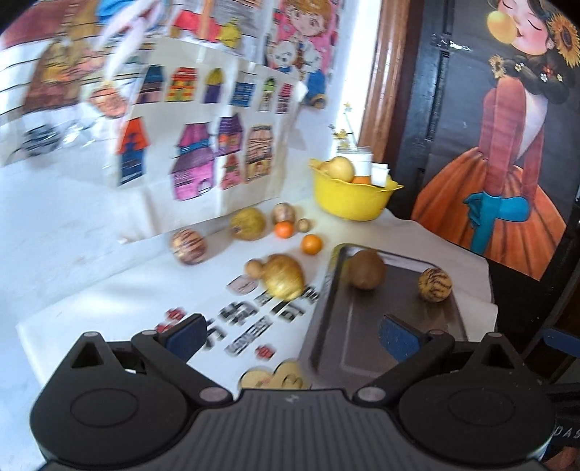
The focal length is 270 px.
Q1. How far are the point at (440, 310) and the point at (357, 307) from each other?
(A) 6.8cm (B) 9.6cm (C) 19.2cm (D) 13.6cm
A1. D

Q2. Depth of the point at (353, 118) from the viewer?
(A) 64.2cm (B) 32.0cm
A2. A

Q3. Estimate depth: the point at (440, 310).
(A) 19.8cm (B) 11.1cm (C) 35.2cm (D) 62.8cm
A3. C

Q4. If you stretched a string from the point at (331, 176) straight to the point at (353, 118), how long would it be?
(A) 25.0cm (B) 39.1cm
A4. A

